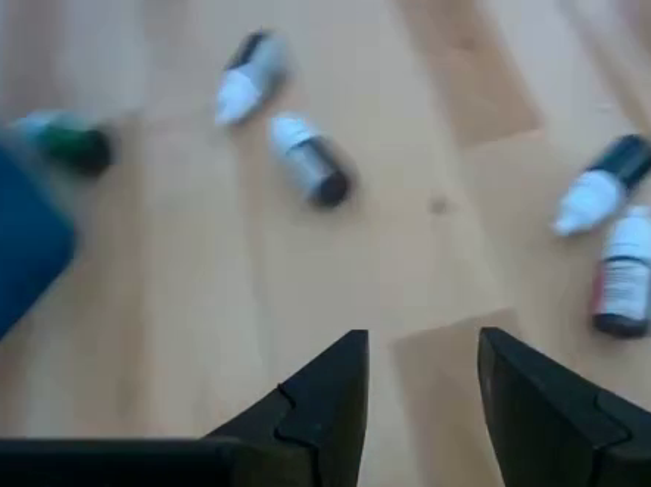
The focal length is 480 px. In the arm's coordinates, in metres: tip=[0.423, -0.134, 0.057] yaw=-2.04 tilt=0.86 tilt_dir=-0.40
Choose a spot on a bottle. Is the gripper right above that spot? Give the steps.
Bottle: pixel (610, 178)
Spot straight below the gripper: (427, 410)
Offset right in the image ~ 0.069 m
Offset up in the image ~ 0.076 m
Image right, in the arm's axes = (cos(yaw), sin(yaw)) = (cos(-2.04), sin(-2.04)) = (-0.452, -0.892)
Image up, in the arm's axes = (-sin(yaw), cos(yaw)) = (0.892, -0.452)
Move = offset right * image right + offset up * image up = 0.069 * (-0.452, -0.892) + 0.076 * (0.892, -0.452) = (0.037, -0.096) m
New position = tip + move = (0.423, -0.134) + (0.037, -0.096) = (0.460, -0.230) m
Distance to move = sqrt(0.037**2 + (-0.096)**2) = 0.103 m
Lined up (within 0.02 m)? 0.103 >= 0.02, so no
